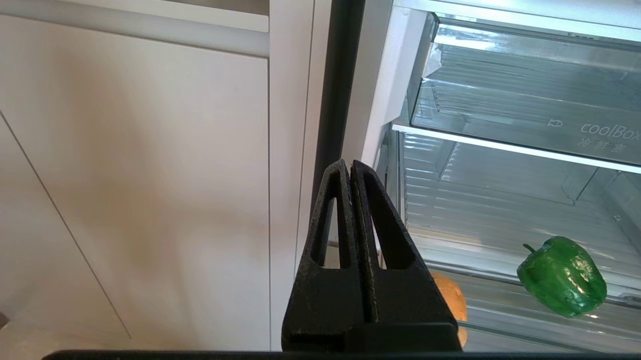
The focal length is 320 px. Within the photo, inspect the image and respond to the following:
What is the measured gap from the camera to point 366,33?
0.369 metres

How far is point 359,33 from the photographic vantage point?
1.215ft

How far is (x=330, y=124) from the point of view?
1.460 feet

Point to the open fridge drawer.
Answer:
[500, 214]

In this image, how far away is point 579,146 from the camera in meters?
0.434

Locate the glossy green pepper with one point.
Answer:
[562, 276]

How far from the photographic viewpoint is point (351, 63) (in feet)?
1.283

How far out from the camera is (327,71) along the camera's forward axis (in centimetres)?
39.6

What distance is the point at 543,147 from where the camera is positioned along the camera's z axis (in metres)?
0.431
